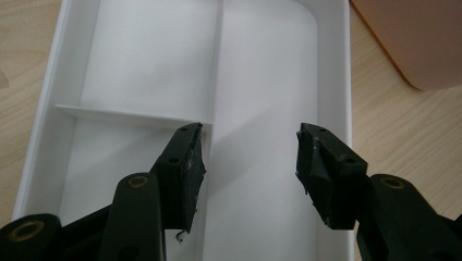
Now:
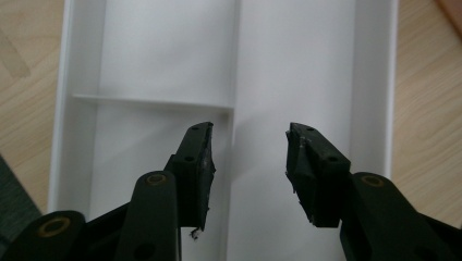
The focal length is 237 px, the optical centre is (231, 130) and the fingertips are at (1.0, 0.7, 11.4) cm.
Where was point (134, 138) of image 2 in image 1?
[111, 150]
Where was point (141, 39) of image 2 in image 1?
[126, 60]
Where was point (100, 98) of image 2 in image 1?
[82, 109]
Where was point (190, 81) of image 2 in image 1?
[171, 99]
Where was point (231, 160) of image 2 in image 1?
[209, 173]
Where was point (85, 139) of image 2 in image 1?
[61, 150]
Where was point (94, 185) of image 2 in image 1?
[65, 197]
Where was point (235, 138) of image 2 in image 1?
[213, 152]
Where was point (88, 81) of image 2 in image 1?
[71, 94]
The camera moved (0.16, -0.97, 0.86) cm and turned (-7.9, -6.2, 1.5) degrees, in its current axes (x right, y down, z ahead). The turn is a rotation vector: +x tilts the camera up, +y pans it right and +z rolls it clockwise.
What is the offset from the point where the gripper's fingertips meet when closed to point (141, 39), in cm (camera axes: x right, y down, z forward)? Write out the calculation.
In image 1: (126, 60)
Lens distortion: small
With the camera's turn undone = (126, 60) rotated by (7.9, 6.2, -1.5) degrees = (149, 29)
Disparity in y = 29 - 39 = -10 px
Pixels from centre = 29 - 130 = -101 px
Depth = (focal length * move down - pixels from centre * move ahead) / disparity = (237 * (-0.97) - (-101) * 0.86) / (-10) = (-229.89 - (-86.86)) / (-10) = -143.03 / (-10) = 14.3 cm
Right of the camera = (x - centre x) * depth / focal length = (141 - 231) * 14.3 / 237 = -5.4 cm
Down from the camera = (y - centre y) * depth / focal length = (39 - 130) * 14.3 / 237 = -5.5 cm
Offset = (right, down, depth) - fingertips = (-5.4, -5.5, 14.3) - (1.0, 0.7, 11.4) = (-6.4, -6.2, 2.9) cm
If I closed now, would that point be between the fingertips? no
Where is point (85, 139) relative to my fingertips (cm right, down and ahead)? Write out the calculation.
In image 1: (61, 150)
Lens distortion: small
With the camera's turn undone = (61, 150) rotated by (7.9, 6.2, -1.5) degrees = (98, 121)
Disparity in y = 121 - 139 = -18 px
Pixels from centre = 121 - 130 = -9 px
Depth = (focal length * move down - pixels from centre * move ahead) / disparity = (237 * (-0.97) - (-9) * 0.86) / (-18) = (-229.89 - (-7.74)) / (-18) = -222.15 / (-18) = 12.3 cm
Right of the camera = (x - centre x) * depth / focal length = (85 - 231) * 12.3 / 237 = -7.6 cm
Down from the camera = (y - centre y) * depth / focal length = (139 - 130) * 12.3 / 237 = 0.5 cm
Offset = (right, down, depth) - fingertips = (-7.6, 0.5, 12.3) - (1.0, 0.7, 11.4) = (-8.6, -0.2, 0.9) cm
If I closed now, would that point be between the fingertips? no
